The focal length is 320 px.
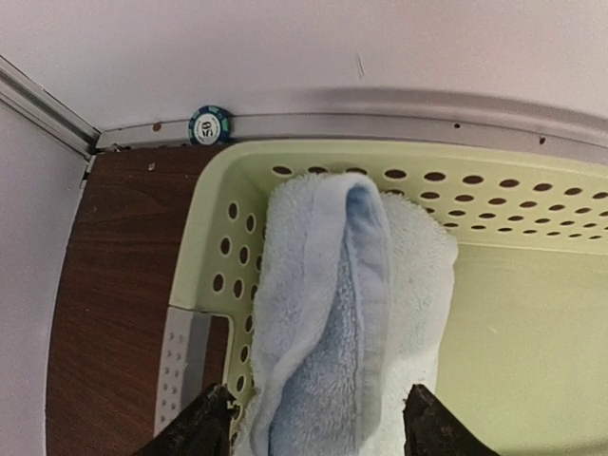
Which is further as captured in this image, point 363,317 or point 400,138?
point 400,138

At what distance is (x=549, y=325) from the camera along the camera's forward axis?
14.1cm

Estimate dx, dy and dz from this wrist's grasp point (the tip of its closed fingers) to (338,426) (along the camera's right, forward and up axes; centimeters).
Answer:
(0.8, 0.5, -1.3)

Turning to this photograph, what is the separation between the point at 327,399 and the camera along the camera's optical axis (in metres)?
0.100

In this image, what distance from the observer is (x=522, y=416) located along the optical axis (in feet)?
0.431

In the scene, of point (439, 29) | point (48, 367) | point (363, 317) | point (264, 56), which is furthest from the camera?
point (48, 367)

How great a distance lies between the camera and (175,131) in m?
0.265

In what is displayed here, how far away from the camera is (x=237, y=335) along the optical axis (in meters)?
0.134

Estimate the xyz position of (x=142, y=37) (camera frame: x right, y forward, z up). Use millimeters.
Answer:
(-115, 166, 135)

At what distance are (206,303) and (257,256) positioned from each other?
4.2 centimetres

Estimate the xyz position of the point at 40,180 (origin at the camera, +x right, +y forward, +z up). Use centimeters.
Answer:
(-29.4, 25.6, 6.2)

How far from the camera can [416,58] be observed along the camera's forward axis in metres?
0.162

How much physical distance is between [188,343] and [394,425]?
88 mm

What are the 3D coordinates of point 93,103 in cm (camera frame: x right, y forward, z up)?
(-21.5, 24.5, 13.2)

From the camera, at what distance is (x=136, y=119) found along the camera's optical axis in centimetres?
27.2

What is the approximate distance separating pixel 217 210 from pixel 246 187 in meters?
0.020

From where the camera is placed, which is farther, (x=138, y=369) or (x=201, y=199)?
(x=138, y=369)

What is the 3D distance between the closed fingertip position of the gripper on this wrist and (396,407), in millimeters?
43

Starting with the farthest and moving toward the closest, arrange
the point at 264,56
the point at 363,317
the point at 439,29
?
1. the point at 264,56
2. the point at 439,29
3. the point at 363,317

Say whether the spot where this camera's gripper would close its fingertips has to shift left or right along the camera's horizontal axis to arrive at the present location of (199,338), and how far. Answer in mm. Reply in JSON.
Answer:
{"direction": "left", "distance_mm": 42}

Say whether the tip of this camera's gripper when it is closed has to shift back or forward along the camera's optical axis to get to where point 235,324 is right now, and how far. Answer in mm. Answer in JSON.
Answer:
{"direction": "forward", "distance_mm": 39}

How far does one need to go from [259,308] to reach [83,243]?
0.216 m

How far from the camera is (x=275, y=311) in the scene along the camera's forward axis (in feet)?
0.373

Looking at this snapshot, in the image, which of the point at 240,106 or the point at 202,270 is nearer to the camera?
the point at 202,270

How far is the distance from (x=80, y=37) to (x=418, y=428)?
296 millimetres

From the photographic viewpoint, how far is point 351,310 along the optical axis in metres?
0.105

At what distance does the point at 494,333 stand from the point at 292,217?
0.410ft
